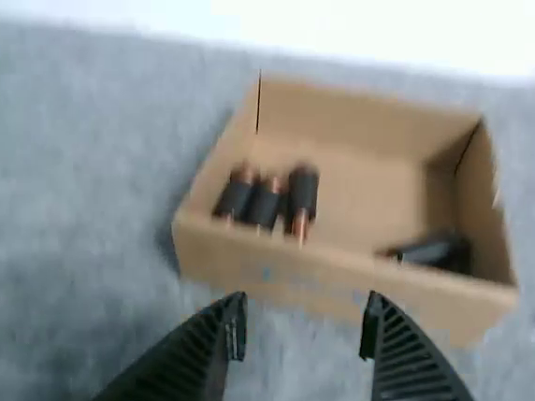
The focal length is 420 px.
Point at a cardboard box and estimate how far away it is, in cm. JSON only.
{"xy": [406, 168], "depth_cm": 30.0}
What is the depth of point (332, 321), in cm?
21.2
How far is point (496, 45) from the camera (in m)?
0.399
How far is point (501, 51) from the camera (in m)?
0.402
